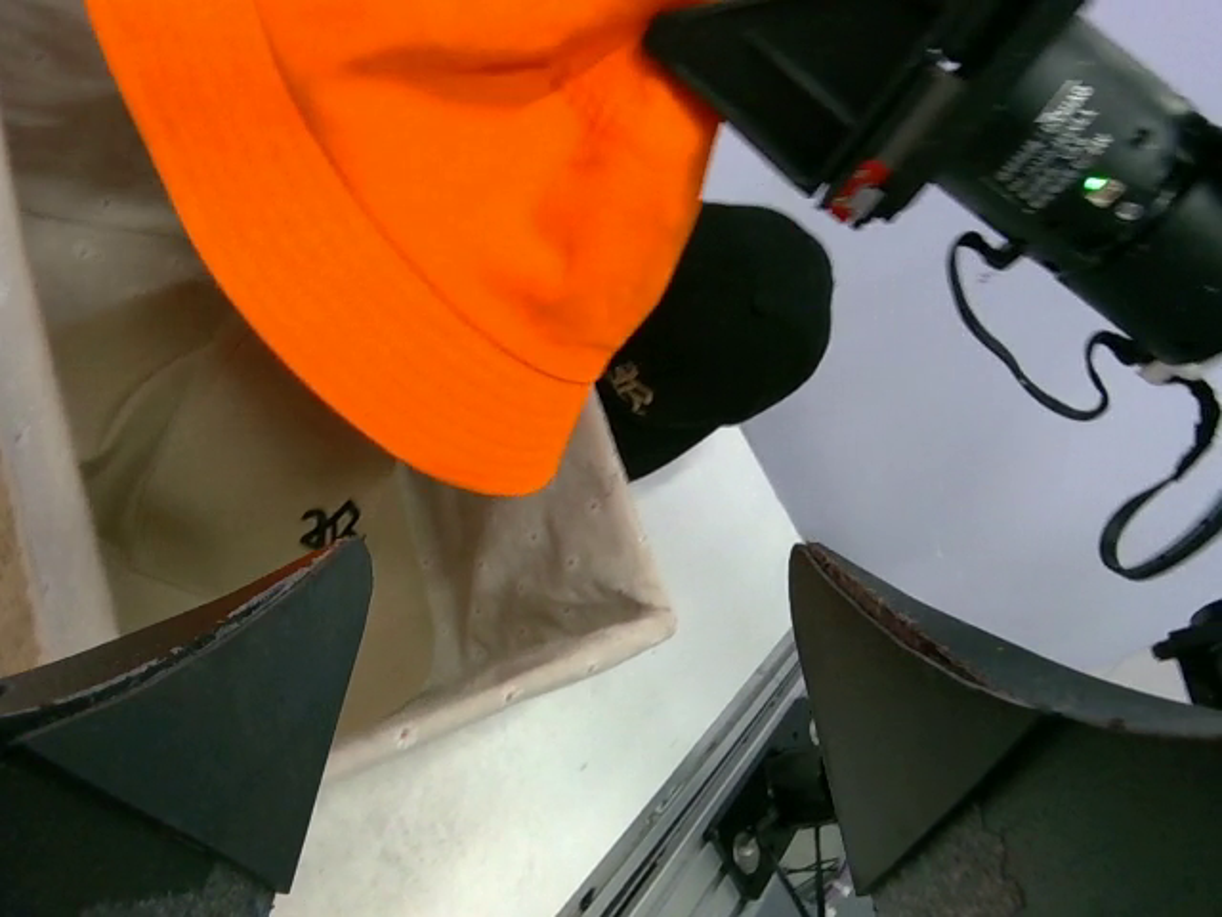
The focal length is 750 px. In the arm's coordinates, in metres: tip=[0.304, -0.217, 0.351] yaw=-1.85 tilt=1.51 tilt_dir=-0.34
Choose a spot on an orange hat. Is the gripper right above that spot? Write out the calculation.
Orange hat: at (440, 195)
Where the gripper would land: (146, 787)
Offset right in the picture ≈ -0.027 m (as if seen from straight overhead; perspective puts the point's pixel right of the landing spot)
Offset up in the picture ≈ 0.136 m
Picture right, in the arm's axes = (cos(yaw), sin(yaw)) = (cos(-1.85), sin(-1.85)) = (-0.276, -0.961)
Picture up, in the arm's axes = (-sin(yaw), cos(yaw)) = (0.961, -0.276)
Move = offset right × picture right + offset up × picture up = -0.027 × (-0.276, -0.961) + 0.136 × (0.961, -0.276) = (0.138, -0.012) m
New position = tip + move = (0.304, -0.217) + (0.138, -0.012) = (0.442, -0.229) m
Distance to move = √(0.138² + (-0.012)²) = 0.139 m
Lined up (within 0.02 m)? 0.139 ≥ 0.02, so no
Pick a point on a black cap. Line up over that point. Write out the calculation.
Black cap: at (736, 335)
Where the gripper would land: (146, 787)
Offset right in the picture ≈ 0.227 m
Offset up in the picture ≈ 0.296 m
Picture right, in the arm's axes = (cos(yaw), sin(yaw)) = (cos(-1.85), sin(-1.85)) = (-0.276, -0.961)
Picture up, in the arm's axes = (-sin(yaw), cos(yaw)) = (0.961, -0.276)
Move = offset right × picture right + offset up × picture up = 0.227 × (-0.276, -0.961) + 0.296 × (0.961, -0.276) = (0.222, -0.300) m
New position = tip + move = (0.304, -0.217) + (0.222, -0.300) = (0.526, -0.517) m
Distance to move = √(0.222² + (-0.300)²) = 0.373 m
Already lined up (within 0.02 m)? 0.373 ≥ 0.02, so no
